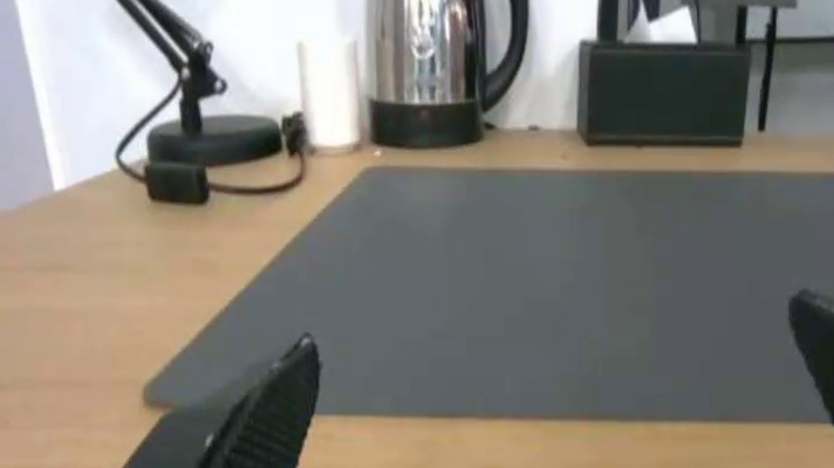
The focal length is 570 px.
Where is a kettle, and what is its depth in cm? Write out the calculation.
Pixel: (431, 84)
Edge pixels: (367, 12), (527, 18)
Apparent size = sqrt((527 - 367)^2 + (18 - 12)^2) = 160 px
Physical size ≈ 20.4 cm
Distance from the camera = focal length * physical size / apparent size = 570 * 20.4 / 160 = 72.7 cm
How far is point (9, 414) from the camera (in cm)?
22.8
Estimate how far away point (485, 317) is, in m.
0.297
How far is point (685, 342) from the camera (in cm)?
27.2
